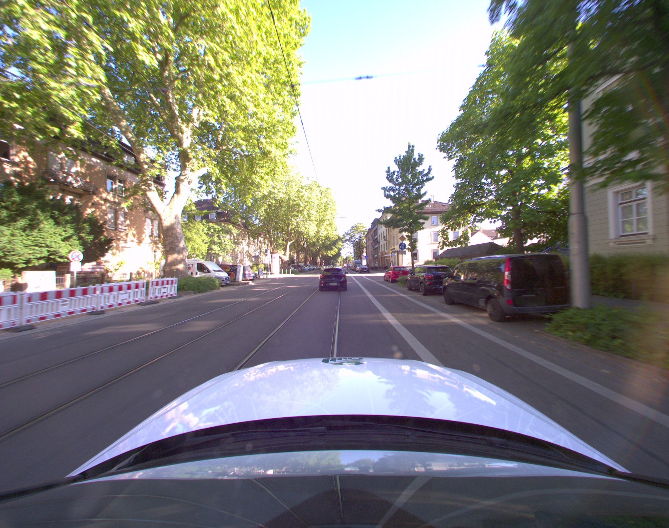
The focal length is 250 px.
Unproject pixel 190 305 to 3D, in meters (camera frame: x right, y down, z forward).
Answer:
(-6.52, 1.87, 10.94)

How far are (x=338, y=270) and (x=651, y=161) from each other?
12224 millimetres

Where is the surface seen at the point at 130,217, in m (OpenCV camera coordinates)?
(-22.35, -4.80, 26.79)

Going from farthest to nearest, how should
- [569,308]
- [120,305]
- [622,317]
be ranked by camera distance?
[120,305] → [569,308] → [622,317]

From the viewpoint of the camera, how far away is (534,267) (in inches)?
247

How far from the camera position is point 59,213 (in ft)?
55.8

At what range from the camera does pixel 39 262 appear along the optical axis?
52.8ft

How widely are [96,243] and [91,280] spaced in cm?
431

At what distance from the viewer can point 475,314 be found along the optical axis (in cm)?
772

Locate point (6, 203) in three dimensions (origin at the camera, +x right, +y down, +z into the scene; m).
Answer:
(-19.63, -3.43, 14.78)

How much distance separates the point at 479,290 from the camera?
7.28m

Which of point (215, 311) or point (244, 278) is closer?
point (215, 311)

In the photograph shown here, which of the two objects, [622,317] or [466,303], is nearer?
[622,317]

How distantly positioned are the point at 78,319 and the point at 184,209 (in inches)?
414

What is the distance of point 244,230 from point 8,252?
43.3 meters

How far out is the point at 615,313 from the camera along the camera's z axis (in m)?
5.07

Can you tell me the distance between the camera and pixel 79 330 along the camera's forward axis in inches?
272

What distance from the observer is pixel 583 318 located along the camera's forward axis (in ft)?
16.2

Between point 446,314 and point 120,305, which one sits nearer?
point 446,314

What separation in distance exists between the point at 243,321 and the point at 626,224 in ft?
47.8

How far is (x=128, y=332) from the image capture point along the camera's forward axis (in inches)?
247

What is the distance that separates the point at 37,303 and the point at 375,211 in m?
17.8

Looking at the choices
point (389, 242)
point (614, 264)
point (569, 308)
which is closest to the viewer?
point (569, 308)
